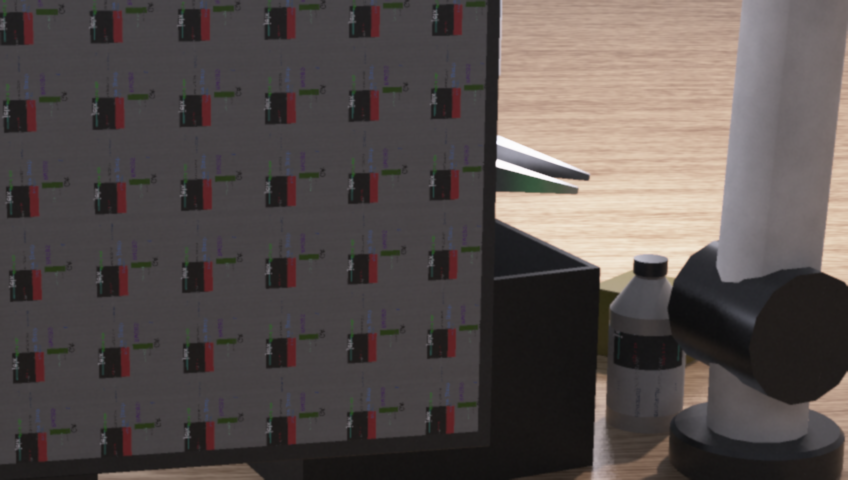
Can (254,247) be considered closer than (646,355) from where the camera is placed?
Yes

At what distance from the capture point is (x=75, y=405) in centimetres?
132.1

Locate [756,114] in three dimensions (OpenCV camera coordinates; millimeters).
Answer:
(260, -98, 1592)

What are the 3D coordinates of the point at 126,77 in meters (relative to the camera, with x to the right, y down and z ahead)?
(-0.186, -0.102, 1.276)

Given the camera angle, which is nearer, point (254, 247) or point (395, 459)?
point (254, 247)

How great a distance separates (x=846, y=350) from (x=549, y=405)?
24.2 centimetres

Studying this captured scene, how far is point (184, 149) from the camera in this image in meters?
1.296

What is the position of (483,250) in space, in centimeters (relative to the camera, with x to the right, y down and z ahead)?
(4.0, 0.7, 136.2)

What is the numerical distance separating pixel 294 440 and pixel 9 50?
1.053ft

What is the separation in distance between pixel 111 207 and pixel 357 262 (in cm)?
16.6

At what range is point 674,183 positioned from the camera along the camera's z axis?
272.2 cm

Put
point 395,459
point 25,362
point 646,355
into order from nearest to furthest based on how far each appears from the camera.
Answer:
point 25,362, point 395,459, point 646,355

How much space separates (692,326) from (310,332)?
16.90 inches

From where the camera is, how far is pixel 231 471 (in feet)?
5.449

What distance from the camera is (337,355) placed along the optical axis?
135.5 centimetres

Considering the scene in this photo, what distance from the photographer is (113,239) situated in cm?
130.0

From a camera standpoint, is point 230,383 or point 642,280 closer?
point 230,383

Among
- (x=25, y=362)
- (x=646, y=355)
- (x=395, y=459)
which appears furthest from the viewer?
(x=646, y=355)

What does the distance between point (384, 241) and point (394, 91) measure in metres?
0.100

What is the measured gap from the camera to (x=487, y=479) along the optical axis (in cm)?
164.3

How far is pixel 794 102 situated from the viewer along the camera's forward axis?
1.580 metres

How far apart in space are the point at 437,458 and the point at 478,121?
376 millimetres

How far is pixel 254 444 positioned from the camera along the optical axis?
1357mm
